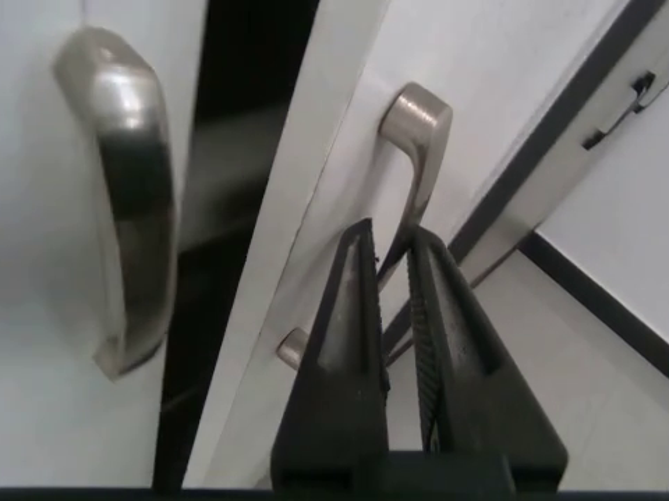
Are the camera and the spot at pixel (646, 393) separated by more than 66 inches?
=> No
I'd like the distance from the camera to the spot at pixel (519, 320). I need it in inches. Leave out the unit.
=> 38.8
Depth reading at the spot at pixel (577, 269)? I need it in inches. Leave out the unit.
=> 40.8
If you measured straight from the spot at pixel (623, 173) to the spot at pixel (558, 352) with a ruler, what would you get? I need it in inches. Leave out the unit.
=> 15.8
Guess how far the spot at pixel (510, 284) is from the lens. I need it in inches. Leave out the unit.
=> 41.1
